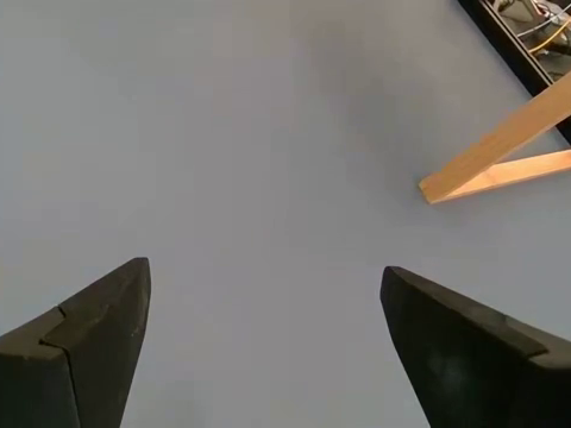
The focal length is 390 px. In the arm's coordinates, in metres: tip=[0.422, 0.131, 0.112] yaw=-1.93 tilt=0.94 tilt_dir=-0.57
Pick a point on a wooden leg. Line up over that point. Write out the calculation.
Wooden leg: at (518, 142)
Where the gripper would land: (196, 360)
Offset right in the image: about 0.188 m
Offset up in the image: about 0.129 m
Image right, in the arm's axes = (cos(yaw), sin(yaw)) = (cos(-1.93), sin(-1.93)) = (-0.352, -0.936)
Image up, in the arm's axes = (-sin(yaw), cos(yaw)) = (0.936, -0.352)
Move = offset right * image right + offset up * image up = 0.188 * (-0.352, -0.936) + 0.129 * (0.936, -0.352) = (0.055, -0.221) m
Target = tip + move = (0.422, 0.131) + (0.055, -0.221) = (0.477, -0.090) m
Length of the move = sqrt(0.055^2 + (-0.221)^2) = 0.228 m
Lined up to begin with (within 0.02 m)? 0.228 >= 0.02, so no
